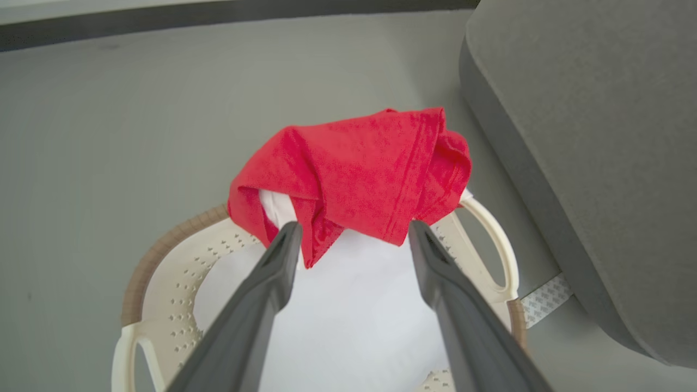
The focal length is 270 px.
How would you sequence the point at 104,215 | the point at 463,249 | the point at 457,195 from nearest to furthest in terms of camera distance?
1. the point at 457,195
2. the point at 463,249
3. the point at 104,215

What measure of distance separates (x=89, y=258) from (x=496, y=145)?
0.591 meters

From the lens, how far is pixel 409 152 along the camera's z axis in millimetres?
214

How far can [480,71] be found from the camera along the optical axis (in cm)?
39.5

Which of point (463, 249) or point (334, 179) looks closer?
point (334, 179)

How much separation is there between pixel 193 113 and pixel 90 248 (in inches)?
8.82

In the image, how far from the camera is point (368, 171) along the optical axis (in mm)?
210

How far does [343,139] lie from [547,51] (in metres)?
0.287

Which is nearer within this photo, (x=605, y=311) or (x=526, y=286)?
(x=605, y=311)

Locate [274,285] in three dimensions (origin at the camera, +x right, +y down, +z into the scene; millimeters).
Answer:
(-23, 24, 82)

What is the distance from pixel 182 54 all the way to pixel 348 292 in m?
0.458

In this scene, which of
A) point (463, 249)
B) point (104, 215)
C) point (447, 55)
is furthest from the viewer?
point (447, 55)

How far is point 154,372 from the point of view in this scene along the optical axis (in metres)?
0.175

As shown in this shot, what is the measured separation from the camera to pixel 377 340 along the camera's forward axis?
280 millimetres

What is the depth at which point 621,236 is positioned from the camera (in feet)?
0.951

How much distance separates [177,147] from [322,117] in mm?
221

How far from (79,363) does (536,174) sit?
0.608 meters

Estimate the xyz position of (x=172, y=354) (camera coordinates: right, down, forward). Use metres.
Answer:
(-0.139, 0.114, 0.201)

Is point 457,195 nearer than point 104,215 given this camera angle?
Yes

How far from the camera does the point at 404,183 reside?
0.693 ft

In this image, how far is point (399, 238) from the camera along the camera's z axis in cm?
22.4

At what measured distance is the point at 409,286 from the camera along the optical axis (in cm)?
30.3

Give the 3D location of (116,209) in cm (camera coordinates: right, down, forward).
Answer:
(-29.7, 0.2, 32.7)
